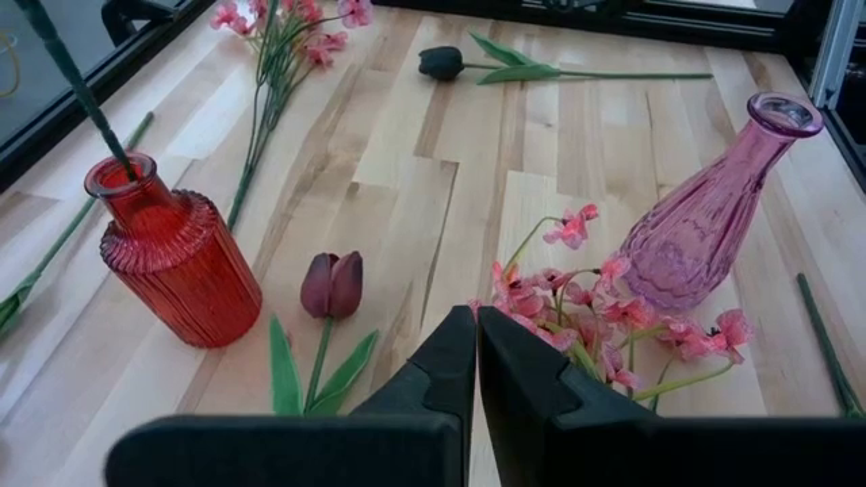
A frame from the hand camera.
**Up or down: which image direction moves the gripper toward the dark bud located at <440, 66>?**
Up.

**Using the wrist camera's axes, express the position of the long green leaf located at <334, 391> relative to the vase located at <169, 252> as left/right, up/down and forward/back distances.**
Right by 2.9in, down by 3.3in and forward by 1.8in.

**To end up at the vase located at <169, 252>, should the thin green stem located at <329, 319> be nudged left or right?**
Left.

